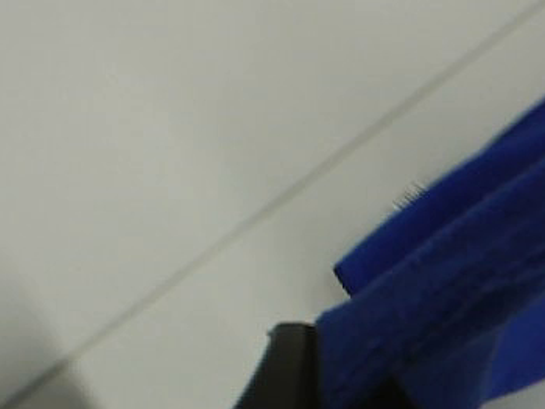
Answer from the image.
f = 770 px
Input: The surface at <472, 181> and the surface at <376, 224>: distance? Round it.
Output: around 7 cm
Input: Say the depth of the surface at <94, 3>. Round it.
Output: around 65 cm
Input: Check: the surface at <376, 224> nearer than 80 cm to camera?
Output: yes
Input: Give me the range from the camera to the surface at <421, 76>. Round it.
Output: around 54 cm
